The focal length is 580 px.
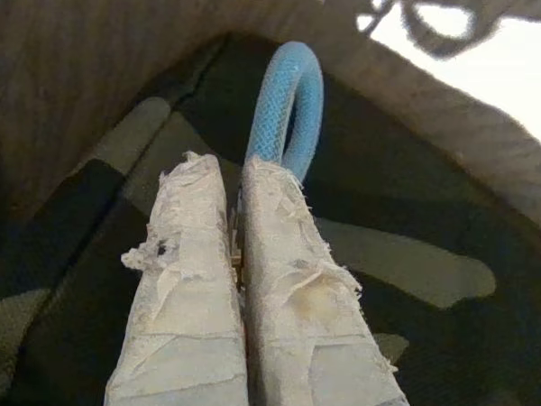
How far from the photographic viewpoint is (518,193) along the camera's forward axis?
0.23 m

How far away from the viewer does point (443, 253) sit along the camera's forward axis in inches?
7.43

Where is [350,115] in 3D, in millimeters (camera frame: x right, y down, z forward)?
(26, -30, 202)

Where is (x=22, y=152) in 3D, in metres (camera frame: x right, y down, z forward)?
(-0.112, -0.023, 0.250)

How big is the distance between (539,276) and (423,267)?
4.7 cm

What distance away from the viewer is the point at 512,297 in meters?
0.19

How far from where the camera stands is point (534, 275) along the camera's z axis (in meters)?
0.20

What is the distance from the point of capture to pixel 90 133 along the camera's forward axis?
237mm

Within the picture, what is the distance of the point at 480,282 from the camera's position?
189 mm

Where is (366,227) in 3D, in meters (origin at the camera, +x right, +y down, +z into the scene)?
(0.028, 0.008, 0.183)

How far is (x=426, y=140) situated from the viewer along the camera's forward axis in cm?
21.5

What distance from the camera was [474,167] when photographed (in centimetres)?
22.1

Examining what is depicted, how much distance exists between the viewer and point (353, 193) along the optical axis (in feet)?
0.61
